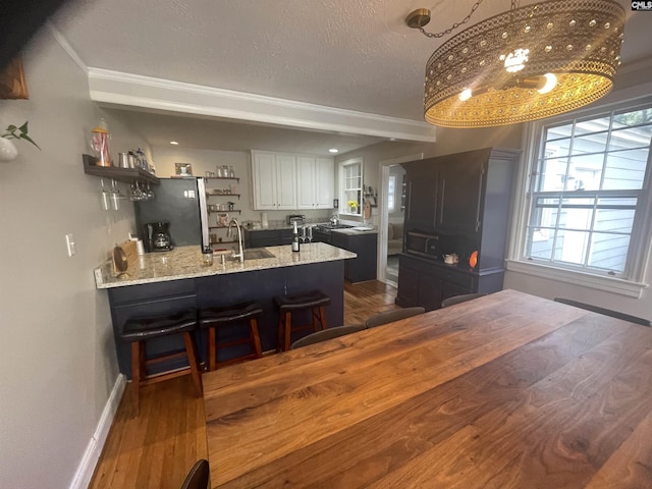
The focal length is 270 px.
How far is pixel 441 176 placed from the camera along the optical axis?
115 inches

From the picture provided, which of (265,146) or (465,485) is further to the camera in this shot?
(265,146)

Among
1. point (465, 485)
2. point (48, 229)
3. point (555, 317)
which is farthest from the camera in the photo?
point (555, 317)

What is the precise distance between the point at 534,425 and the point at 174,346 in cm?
234

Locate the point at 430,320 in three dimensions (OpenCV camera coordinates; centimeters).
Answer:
(57, 42, 146)

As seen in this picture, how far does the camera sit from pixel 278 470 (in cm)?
66

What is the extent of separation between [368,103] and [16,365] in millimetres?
3020

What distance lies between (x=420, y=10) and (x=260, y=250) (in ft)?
7.44

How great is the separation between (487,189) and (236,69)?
2399 mm

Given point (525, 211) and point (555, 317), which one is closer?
point (555, 317)

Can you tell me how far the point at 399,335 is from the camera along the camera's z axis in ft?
4.28

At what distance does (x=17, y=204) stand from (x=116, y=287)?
3.36ft

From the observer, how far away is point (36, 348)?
1094 mm

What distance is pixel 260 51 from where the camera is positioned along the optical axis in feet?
5.82

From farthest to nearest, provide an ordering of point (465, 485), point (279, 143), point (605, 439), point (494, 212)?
point (279, 143) > point (494, 212) > point (605, 439) > point (465, 485)

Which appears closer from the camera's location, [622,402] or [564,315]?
[622,402]

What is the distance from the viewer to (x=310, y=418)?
82cm

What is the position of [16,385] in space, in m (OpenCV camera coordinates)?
(-1.12, 0.51, 0.97)

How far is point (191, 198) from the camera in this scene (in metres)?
3.15

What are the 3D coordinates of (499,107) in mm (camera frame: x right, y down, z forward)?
(811, -640, 1247)

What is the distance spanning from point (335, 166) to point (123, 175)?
4442mm

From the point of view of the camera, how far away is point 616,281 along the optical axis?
2070 millimetres

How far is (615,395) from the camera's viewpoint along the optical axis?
0.91 metres
